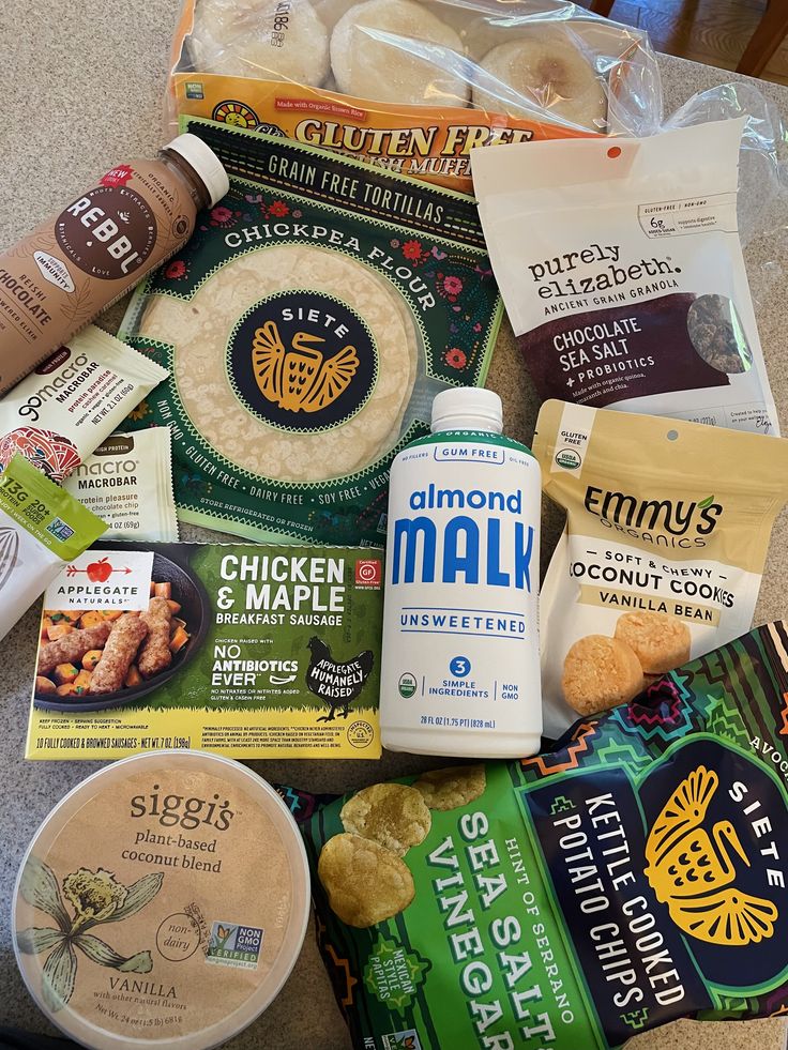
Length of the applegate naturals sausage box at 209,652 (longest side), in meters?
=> 0.162
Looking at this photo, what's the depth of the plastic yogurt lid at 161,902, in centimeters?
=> 42.5
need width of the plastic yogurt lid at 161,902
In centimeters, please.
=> 11.8
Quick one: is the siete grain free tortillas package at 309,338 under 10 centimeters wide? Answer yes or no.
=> no
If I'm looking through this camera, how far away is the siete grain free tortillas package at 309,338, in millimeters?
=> 533
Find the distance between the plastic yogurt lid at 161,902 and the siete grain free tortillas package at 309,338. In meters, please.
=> 0.277
